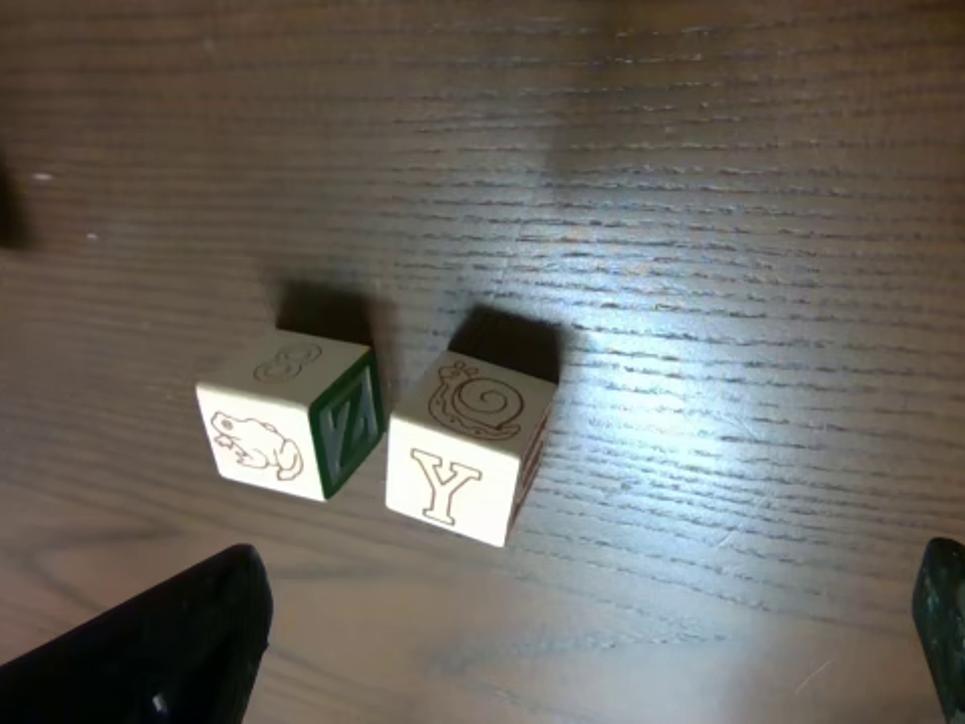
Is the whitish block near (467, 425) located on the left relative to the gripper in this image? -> Yes.
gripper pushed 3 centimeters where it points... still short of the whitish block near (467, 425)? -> Yes.
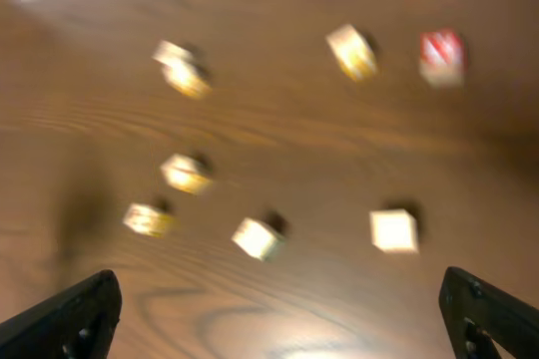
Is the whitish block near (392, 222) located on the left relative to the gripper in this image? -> No.
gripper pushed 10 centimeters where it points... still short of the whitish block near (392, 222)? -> Yes.
